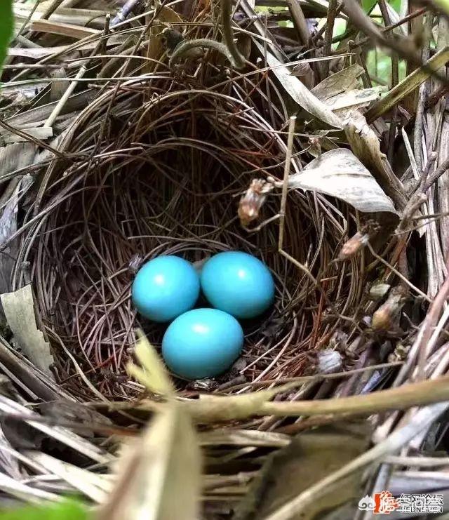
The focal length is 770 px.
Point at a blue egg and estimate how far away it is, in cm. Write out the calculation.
Pixel: (202, 343)
Opposite edges: (163, 357), (241, 329)
Size in pixels = sqrt((241 - 163)^2 + (357 - 329)^2) = 83 px
True size: about 2.8 cm
Distance = focal length * true size / size in pixels = 770 * 2.8 / 83 = 26.0 cm
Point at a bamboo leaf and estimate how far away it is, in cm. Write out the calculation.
Pixel: (342, 182)
Opposite edges: (304, 168), (393, 204)
Size in pixels = sqrt((393 - 304)^2 + (204 - 168)^2) = 96 px
True size: about 2.6 cm
Distance = focal length * true size / size in pixels = 770 * 2.6 / 96 = 20.9 cm
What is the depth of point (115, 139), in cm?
26.6
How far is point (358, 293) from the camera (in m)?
0.22
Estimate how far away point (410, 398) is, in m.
0.15
